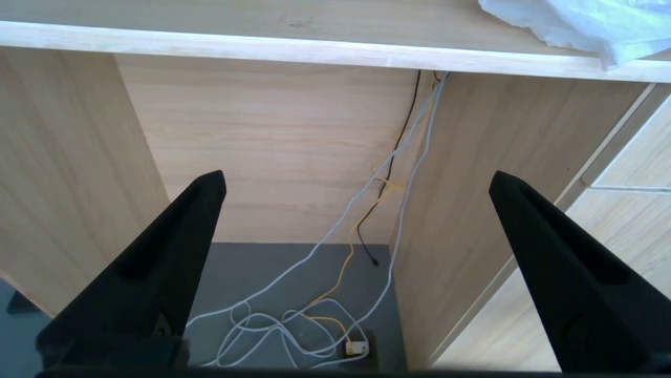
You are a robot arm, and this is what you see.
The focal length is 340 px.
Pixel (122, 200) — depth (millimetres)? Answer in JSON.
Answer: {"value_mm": 775}
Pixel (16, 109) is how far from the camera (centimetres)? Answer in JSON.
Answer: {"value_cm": 49.8}
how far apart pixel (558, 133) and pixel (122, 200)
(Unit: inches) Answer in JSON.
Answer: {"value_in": 32.7}
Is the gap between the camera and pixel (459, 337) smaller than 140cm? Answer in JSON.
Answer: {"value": true}
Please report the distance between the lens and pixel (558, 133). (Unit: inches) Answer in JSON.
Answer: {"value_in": 17.6}
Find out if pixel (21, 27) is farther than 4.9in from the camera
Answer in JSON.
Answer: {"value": true}
